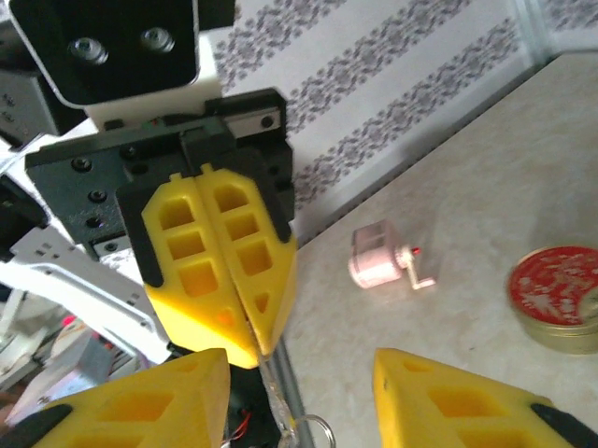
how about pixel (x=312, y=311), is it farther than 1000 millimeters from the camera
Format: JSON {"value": false}
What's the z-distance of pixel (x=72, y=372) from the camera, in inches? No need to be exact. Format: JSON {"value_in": 27}
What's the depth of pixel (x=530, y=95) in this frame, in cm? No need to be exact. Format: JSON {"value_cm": 65}
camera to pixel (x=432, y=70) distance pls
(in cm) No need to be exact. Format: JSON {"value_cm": 71}
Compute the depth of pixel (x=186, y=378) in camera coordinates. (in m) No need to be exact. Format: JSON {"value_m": 0.07}
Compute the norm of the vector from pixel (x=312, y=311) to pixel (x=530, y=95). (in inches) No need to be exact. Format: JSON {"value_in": 21}
